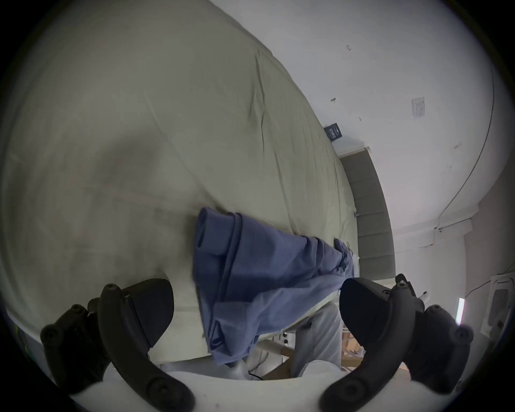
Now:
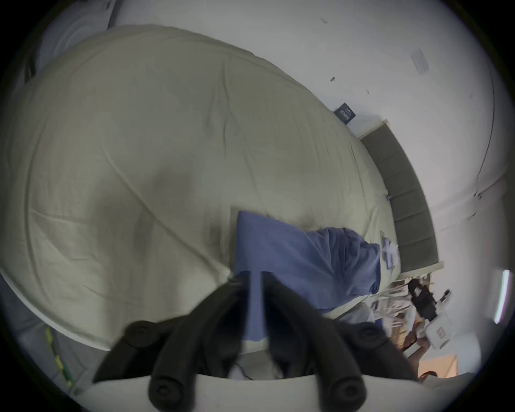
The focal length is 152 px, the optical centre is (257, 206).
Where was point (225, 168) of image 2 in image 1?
[263, 163]
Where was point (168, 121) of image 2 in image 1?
[217, 96]
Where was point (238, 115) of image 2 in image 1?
[269, 114]
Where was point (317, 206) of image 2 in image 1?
[315, 212]
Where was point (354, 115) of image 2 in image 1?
[340, 136]
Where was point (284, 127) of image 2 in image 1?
[297, 136]
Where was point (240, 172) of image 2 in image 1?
[273, 170]
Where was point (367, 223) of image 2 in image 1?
[340, 233]
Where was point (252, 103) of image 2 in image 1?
[277, 105]
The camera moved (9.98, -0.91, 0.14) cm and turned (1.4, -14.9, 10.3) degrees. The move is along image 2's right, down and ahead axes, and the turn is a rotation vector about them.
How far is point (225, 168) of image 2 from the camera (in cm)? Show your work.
Same point in image 1: (263, 163)
Lens distortion: small
Without the rotation = (263, 163) rotated by (-1.4, 14.9, -10.3) degrees = (296, 161)
Shift in x = 296 - 225 = 71 px
Pixels from centre = 296 - 257 = 39 px
Depth = (focal length * move right - pixels from centre * move ahead) / shift = (152 * 9.98 - 39 * 0.14) / 71 = (1516.96 - 5.46) / 71 = 1511.5 / 71 = 21.3 cm
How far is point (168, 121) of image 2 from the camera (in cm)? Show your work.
Same point in image 1: (217, 96)
Lens distortion: too large to triangulate
Depth: about 18.1 cm
